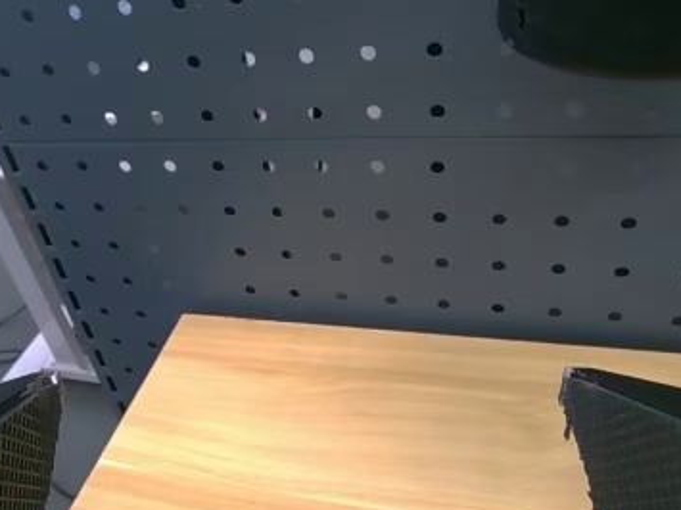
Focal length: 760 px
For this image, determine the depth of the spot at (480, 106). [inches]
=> 12.4 inches or so.
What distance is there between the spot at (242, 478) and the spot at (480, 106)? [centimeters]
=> About 19.1 centimeters apart.
